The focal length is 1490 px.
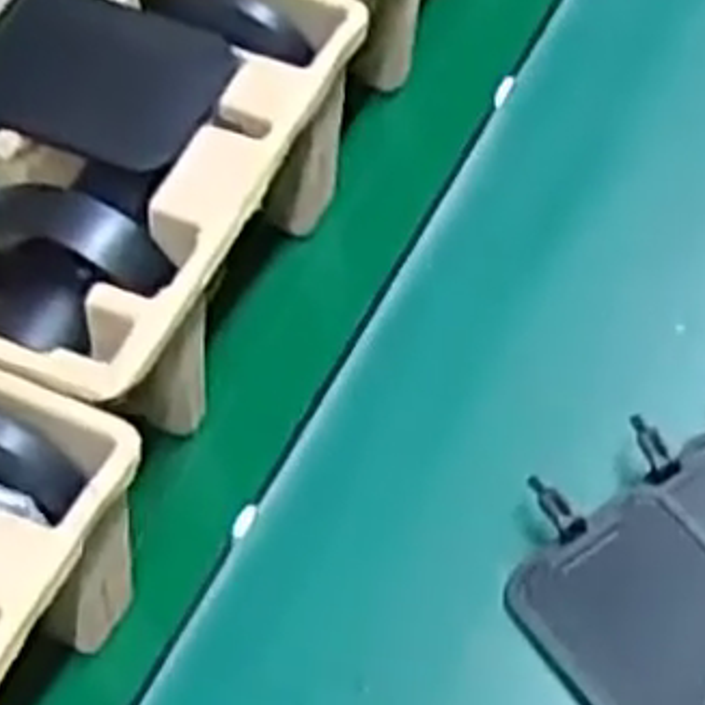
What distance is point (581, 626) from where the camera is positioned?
1.884ft

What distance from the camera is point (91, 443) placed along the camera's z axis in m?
0.528

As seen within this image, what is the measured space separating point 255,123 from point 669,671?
27.2 cm

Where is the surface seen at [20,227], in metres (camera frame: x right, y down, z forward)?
(-0.129, -0.047, 0.596)

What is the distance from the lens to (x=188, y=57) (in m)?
0.649

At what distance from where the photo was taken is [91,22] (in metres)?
0.659

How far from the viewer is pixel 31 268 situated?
1.978 ft

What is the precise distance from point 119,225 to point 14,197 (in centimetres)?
5.3

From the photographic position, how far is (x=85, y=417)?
0.529m

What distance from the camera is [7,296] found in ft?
2.003

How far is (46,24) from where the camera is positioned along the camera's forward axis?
662 millimetres

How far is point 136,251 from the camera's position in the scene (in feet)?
1.952

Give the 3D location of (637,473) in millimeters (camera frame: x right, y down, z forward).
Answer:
(122, 52, 635)

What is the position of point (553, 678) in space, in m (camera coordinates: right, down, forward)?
(0.079, 0.127, 0.572)
